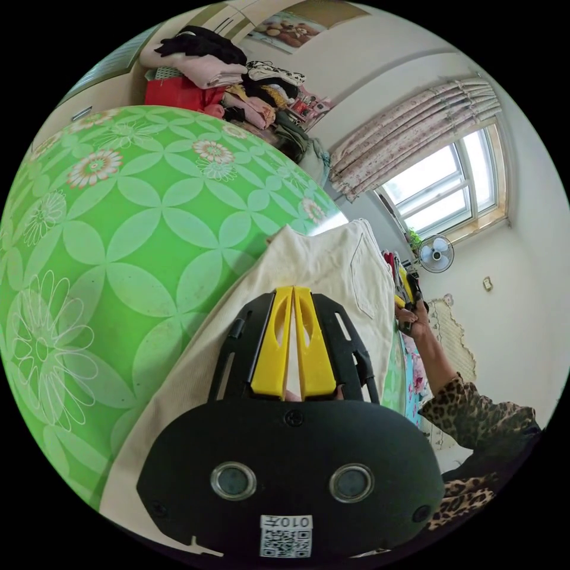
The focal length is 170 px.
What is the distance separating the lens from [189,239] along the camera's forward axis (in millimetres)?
136

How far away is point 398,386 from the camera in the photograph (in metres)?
0.343

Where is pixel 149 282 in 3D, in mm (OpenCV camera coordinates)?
(-105, -6, 103)

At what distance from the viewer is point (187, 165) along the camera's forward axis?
0.156 m

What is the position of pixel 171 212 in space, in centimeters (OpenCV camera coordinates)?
(-11.3, -7.5, 13.0)

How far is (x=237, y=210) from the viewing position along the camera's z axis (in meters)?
0.190

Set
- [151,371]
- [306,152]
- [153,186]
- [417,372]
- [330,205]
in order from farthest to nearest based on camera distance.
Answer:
1. [417,372]
2. [306,152]
3. [330,205]
4. [153,186]
5. [151,371]

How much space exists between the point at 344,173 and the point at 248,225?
1.516 meters

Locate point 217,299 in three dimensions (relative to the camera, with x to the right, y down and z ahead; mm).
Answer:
(-62, 8, 142)

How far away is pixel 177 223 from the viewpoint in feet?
0.433

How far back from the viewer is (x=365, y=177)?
127.6 cm

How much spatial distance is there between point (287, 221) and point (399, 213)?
2.613 meters

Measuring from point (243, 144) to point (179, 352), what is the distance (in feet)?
1.214

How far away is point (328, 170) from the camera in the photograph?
122.5cm

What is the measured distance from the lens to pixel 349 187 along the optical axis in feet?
4.513

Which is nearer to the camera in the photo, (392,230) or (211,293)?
(211,293)

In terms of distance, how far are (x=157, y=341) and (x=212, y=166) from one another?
228mm

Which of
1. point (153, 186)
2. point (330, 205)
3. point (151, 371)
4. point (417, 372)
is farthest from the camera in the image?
point (417, 372)

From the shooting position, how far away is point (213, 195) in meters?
0.171

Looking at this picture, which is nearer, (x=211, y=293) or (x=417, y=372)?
(x=211, y=293)

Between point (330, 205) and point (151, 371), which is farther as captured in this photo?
point (330, 205)

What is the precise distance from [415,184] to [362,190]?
3.616 ft

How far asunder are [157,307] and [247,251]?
111 mm
